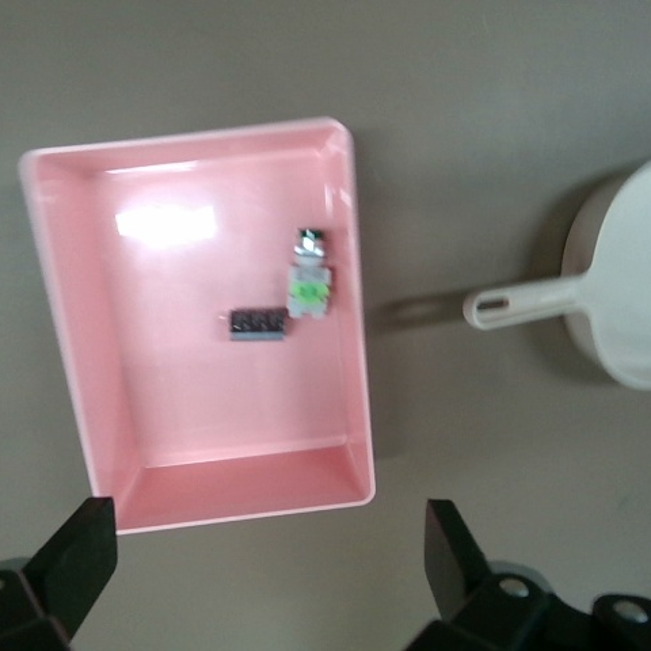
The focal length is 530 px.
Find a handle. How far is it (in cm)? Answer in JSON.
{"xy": [530, 301], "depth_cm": 46.2}
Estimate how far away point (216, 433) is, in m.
0.543
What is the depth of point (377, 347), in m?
0.534
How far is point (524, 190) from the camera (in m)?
0.508
